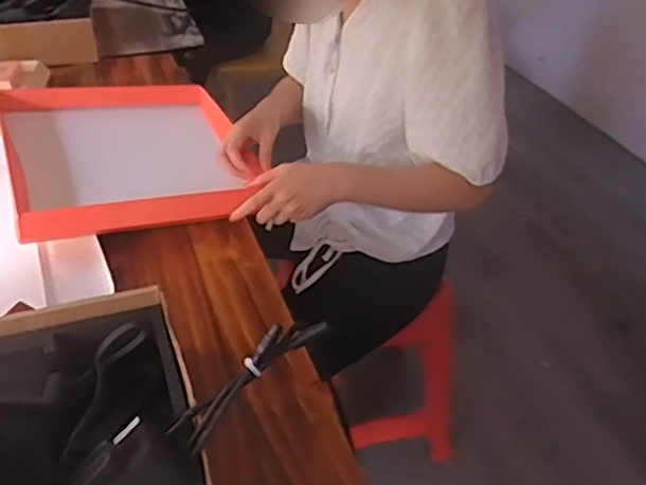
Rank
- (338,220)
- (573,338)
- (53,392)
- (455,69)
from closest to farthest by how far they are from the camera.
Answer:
(53,392) → (455,69) → (338,220) → (573,338)

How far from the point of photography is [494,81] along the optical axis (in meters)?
0.82

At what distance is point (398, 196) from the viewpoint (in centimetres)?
84.9

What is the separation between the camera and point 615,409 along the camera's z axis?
1599 mm

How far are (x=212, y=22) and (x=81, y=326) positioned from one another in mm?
1791

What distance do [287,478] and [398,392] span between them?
114.1 cm

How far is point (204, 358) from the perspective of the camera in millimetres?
663

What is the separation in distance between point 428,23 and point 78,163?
539 mm

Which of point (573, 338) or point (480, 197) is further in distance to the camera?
point (573, 338)

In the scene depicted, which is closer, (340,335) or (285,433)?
(285,433)

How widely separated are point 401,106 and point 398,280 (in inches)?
15.75

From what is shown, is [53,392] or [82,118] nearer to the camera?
[53,392]

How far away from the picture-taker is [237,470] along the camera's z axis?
557 mm

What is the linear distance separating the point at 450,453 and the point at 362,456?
0.661 feet

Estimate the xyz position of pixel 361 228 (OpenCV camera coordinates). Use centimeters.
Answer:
(6.1, -2.3, 101.0)

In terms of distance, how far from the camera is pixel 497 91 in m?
0.82

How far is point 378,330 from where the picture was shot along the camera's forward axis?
1.17 metres

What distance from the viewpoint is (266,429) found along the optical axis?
0.59m

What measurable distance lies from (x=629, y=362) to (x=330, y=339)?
3.254 feet

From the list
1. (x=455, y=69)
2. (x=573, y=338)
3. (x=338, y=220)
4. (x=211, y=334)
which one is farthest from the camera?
(x=573, y=338)

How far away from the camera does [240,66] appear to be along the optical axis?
2.27m

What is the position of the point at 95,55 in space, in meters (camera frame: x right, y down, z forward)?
(-0.450, -0.370, 1.271)

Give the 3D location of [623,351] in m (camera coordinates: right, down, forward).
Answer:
(0.825, 0.298, 1.763)
